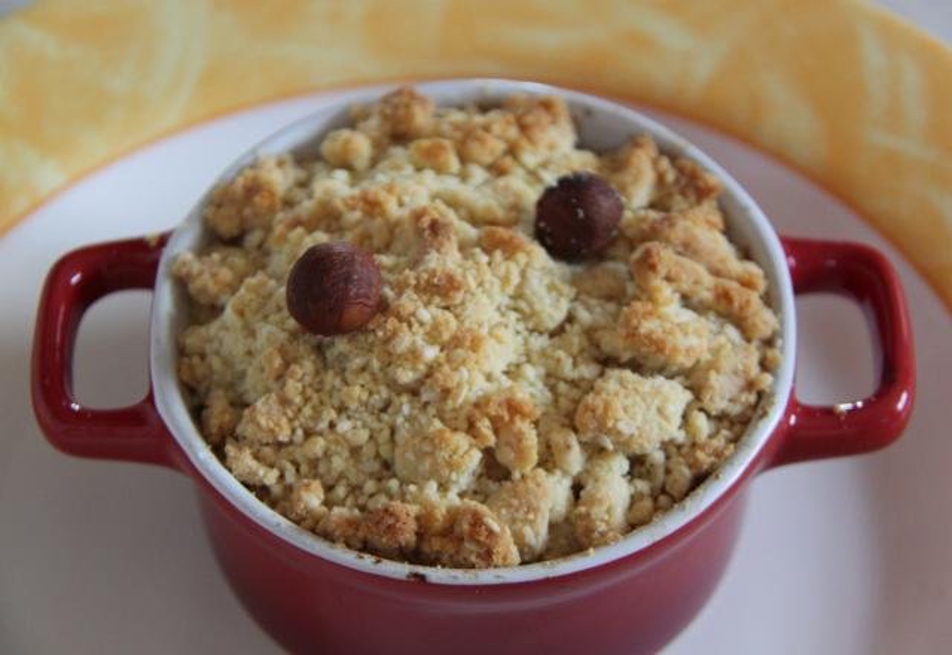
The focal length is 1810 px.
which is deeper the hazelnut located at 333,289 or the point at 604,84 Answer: the point at 604,84
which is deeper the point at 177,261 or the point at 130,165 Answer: the point at 130,165
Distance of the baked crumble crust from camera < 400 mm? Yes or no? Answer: yes
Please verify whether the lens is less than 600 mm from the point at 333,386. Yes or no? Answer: yes
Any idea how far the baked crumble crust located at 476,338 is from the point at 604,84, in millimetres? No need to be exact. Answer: 117 mm
